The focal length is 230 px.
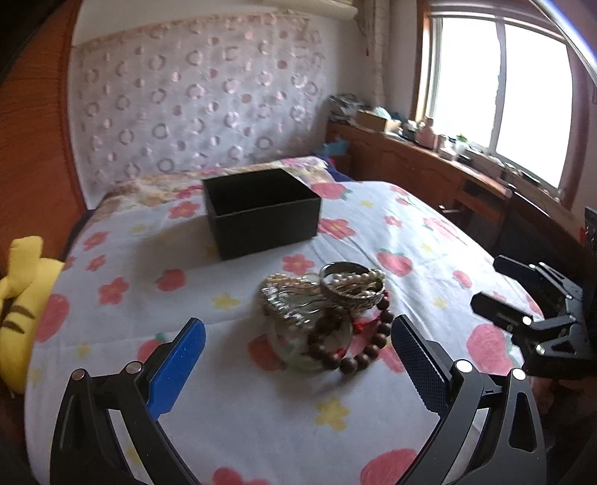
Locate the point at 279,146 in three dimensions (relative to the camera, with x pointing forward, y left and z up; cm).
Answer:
(203.3, 18.0, 103.5)

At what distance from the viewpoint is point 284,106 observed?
1.807 metres

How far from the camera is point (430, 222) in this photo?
37.0 centimetres

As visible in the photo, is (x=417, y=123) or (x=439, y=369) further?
(x=417, y=123)

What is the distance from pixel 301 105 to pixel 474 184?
1.645m

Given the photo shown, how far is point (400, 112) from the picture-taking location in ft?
5.533

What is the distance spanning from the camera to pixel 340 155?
1846 millimetres

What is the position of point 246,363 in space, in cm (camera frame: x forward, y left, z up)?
(16.2, 4.1, -8.5)

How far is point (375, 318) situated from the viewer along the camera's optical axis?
20.4 centimetres

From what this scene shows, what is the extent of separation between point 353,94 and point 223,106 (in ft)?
4.418

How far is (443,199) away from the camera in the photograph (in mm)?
1203

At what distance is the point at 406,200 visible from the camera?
1.438ft

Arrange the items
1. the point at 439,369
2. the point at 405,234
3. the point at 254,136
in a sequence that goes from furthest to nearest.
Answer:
1. the point at 254,136
2. the point at 405,234
3. the point at 439,369

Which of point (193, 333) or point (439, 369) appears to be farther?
point (193, 333)

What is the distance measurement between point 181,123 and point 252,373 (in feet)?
6.766

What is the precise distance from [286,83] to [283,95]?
0.132 meters

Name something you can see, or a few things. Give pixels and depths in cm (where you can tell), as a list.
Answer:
- bed [410, 231]: 33.6 cm
- pale green bangle [298, 347]
- wooden bead bracelet [358, 347]
- silver bangle [350, 283]
- black box [261, 212]: 23.7 cm

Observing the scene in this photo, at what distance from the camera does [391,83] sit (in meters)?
1.605
